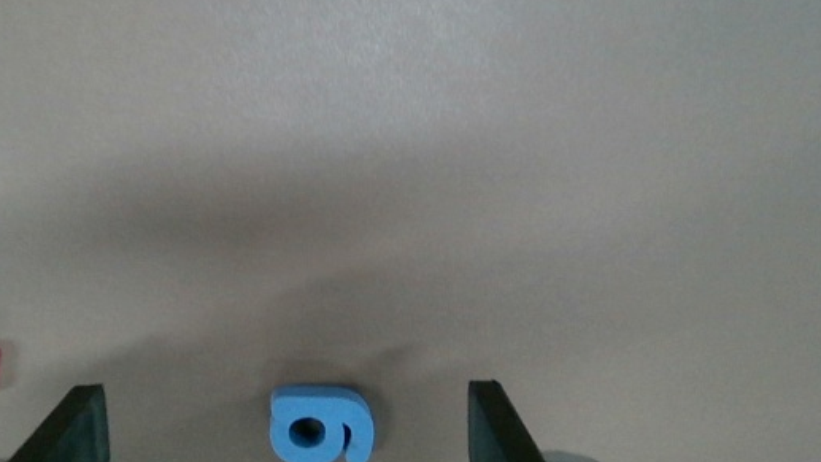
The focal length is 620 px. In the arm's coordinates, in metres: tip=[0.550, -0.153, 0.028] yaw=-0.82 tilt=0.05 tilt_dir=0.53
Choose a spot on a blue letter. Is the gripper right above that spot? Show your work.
Blue letter: at (321, 426)
Going straight down, the gripper lands at: (293, 346)
Offset right in the image ≈ 0.009 m
Offset up in the image ≈ -0.027 m
Image right, in the arm's axes = (cos(yaw), sin(yaw)) = (cos(-0.82), sin(-0.82)) = (0.682, -0.731)
Image up, in the arm's axes = (-sin(yaw), cos(yaw)) = (0.731, 0.682)
Move = offset right × image right + offset up × image up = 0.009 × (0.682, -0.731) + (-0.027) × (0.731, 0.682) = (-0.014, -0.025) m
Goal = tip + move = (0.550, -0.153) + (-0.014, -0.025) = (0.536, -0.178) m
Length of the move = √((-0.014)² + (-0.025)²) = 0.029 m
Lined up (within 0.02 m)? 0.029 ≥ 0.02, so no
